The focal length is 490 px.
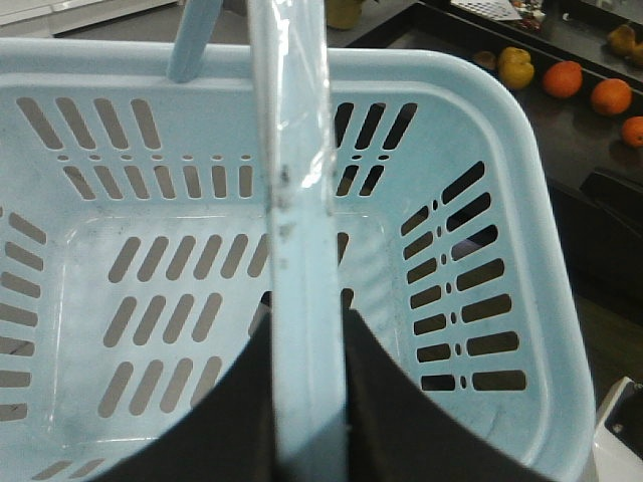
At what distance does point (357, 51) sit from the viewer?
228mm

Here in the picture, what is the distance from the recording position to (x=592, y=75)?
130.5 cm

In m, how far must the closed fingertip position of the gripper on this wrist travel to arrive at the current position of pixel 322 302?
0.036

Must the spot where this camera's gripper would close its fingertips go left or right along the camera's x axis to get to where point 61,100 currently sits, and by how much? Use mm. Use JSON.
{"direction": "left", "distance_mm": 115}

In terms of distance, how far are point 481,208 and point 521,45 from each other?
4.166 ft

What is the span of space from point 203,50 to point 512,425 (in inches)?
8.02

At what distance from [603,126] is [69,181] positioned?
4.431 ft

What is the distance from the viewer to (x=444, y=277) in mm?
278

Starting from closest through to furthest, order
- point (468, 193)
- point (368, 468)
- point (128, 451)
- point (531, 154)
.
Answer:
point (368, 468) < point (531, 154) < point (468, 193) < point (128, 451)

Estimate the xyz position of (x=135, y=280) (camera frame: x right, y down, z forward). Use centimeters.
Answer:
(-11.4, 4.0, 32.7)

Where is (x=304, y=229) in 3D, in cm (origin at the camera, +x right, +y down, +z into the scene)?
(-0.1, 0.2, 9.4)

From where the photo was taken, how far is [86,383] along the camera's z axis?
0.300 metres

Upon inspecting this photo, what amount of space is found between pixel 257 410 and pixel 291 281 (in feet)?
0.077

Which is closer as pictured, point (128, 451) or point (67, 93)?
point (67, 93)

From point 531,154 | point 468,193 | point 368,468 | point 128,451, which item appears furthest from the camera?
point 128,451

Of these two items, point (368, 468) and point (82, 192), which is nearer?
point (368, 468)

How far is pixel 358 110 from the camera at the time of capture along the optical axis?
25.1 cm

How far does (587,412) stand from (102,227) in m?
0.292

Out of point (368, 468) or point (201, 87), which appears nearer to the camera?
point (368, 468)

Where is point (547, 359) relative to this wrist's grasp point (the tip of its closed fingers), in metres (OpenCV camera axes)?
(0.098, 0.027, 0.083)

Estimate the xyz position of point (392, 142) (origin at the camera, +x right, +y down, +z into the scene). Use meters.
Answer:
(0.051, -0.047, 0.297)

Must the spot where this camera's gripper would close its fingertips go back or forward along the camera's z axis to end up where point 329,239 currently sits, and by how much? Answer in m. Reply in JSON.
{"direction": "back", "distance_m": 0.027}

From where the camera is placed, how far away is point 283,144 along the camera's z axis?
96 millimetres

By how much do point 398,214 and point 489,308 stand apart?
0.101m

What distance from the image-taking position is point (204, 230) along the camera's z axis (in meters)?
0.343

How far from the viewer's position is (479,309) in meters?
0.255

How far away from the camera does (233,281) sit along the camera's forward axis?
1.099ft
